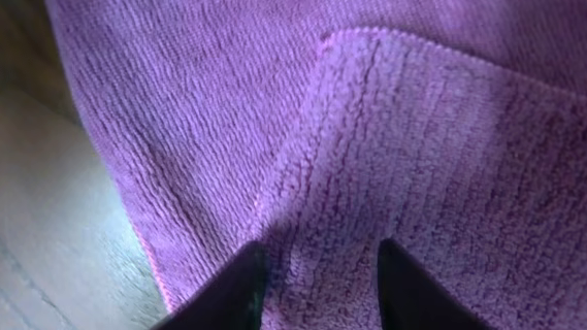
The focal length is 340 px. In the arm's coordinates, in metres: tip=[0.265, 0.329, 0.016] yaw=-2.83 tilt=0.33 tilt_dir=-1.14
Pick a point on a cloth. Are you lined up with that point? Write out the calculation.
Cloth: at (306, 130)
Going straight down, the gripper lands at: (316, 263)
Error right in the image ≈ -0.004 m
Error up in the image ≈ 0.038 m
Image right, in the arm's axes = (cos(yaw), sin(yaw)) = (cos(-2.83), sin(-2.83)) = (-0.952, -0.307)
Image up, in the arm's axes = (-sin(yaw), cos(yaw)) = (0.307, -0.952)
Move = error right × image right + error up × image up = -0.004 × (-0.952, -0.307) + 0.038 × (0.307, -0.952) = (0.015, -0.035) m
Target = tip + move = (0.265, 0.329) + (0.015, -0.035) = (0.280, 0.294) m
Length of the move = √(0.015² + (-0.035)²) = 0.038 m
Lined up (within 0.02 m)? 0.038 ≥ 0.02, so no
